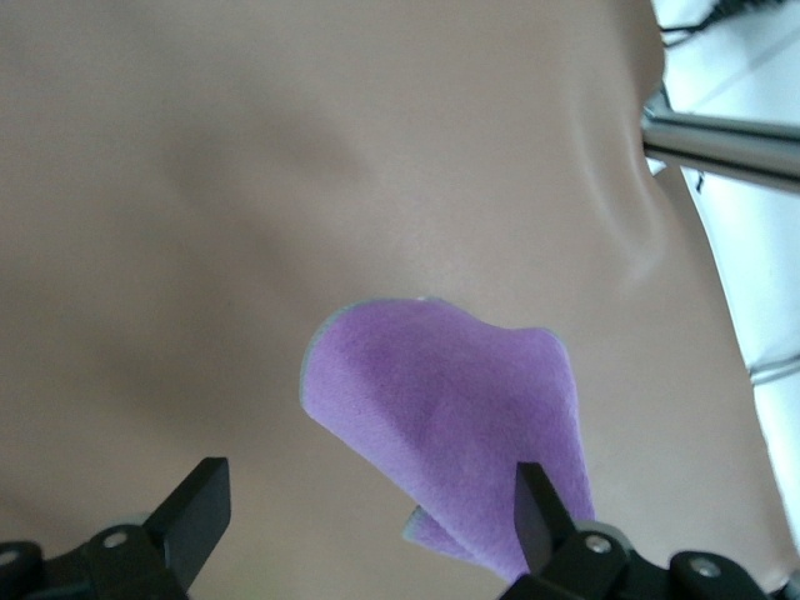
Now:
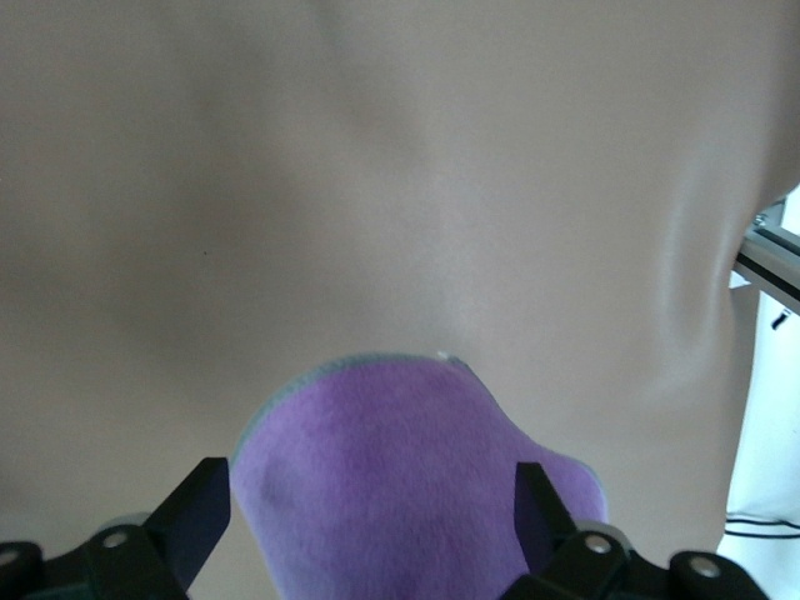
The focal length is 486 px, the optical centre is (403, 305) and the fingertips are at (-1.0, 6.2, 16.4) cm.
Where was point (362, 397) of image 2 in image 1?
[367, 322]
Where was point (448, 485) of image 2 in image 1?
[440, 356]
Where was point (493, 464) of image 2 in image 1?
[471, 343]
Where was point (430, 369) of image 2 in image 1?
[411, 303]
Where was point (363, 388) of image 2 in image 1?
[365, 318]
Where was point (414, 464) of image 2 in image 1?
[413, 349]
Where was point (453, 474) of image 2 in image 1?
[443, 351]
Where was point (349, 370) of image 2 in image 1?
[353, 310]
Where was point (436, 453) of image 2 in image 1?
[428, 342]
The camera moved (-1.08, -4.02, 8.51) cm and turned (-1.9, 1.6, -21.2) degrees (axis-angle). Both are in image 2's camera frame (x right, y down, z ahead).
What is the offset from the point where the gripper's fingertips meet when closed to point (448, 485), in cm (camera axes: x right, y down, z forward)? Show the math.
Same point in image 1: (440, 356)
Lens distortion: small
Corrected for the turn = (440, 356) rotated by (1.9, -1.6, 21.2) degrees = (409, 347)
Disparity in y = 347 - 485 = -138 px
Pixels from centre = 347 - 305 = 42 px
Depth = (focal length * move down - pixels from centre * move ahead) / disparity = (486 * (-4.02) - 42 * 8.51) / (-138) = (-1953.72 - 357.42) / (-138) = -2311.14 / (-138) = 16.7 cm
Right of the camera = (x - centre x) * depth / focal length = (448 - 403) * 16.7 / 486 = 1.5 cm
Down from the camera = (y - centre y) * depth / focal length = (485 - 305) * 16.7 / 486 = 6.2 cm
Offset = (right, down, depth) - fingertips = (1.5, 6.2, 16.7) - (-1.0, 6.2, 16.4) = (2.5, 0.0, 0.3) cm
If I closed now, would that point be between the fingertips? maybe
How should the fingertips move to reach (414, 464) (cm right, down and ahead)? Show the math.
Same point in image 1: (413, 349)
Lens distortion: small
Corrected for the turn = (413, 349) rotated by (1.9, -1.6, 21.2) degrees = (386, 331)
Disparity in y = 331 - 464 = -133 px
Pixels from centre = 331 - 305 = 26 px
Depth = (focal length * move down - pixels from centre * move ahead) / disparity = (486 * (-4.02) - 26 * 8.51) / (-133) = (-1953.72 - 221.26) / (-133) = -2174.98 / (-133) = 16.4 cm
Right of the camera = (x - centre x) * depth / focal length = (414 - 403) * 16.4 / 486 = 0.4 cm
Down from the camera = (y - centre y) * depth / focal length = (464 - 305) * 16.4 / 486 = 5.4 cm
Offset = (right, down, depth) - fingertips = (0.4, 5.4, 16.4) - (-1.0, 6.2, 16.4) = (1.4, -0.8, 0.0) cm
If I closed now, would that point be between the fingertips? yes
